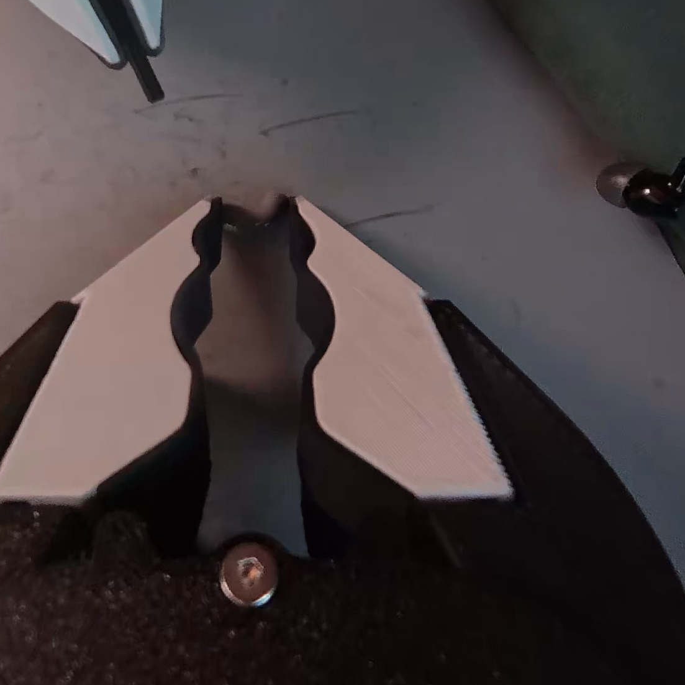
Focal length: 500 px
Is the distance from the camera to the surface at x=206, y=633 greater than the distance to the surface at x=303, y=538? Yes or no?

no

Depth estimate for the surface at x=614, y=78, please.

~13.8 cm

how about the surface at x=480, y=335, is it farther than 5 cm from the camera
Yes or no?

yes

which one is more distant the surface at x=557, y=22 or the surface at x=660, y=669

the surface at x=557, y=22

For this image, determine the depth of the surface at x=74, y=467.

~6.5 cm

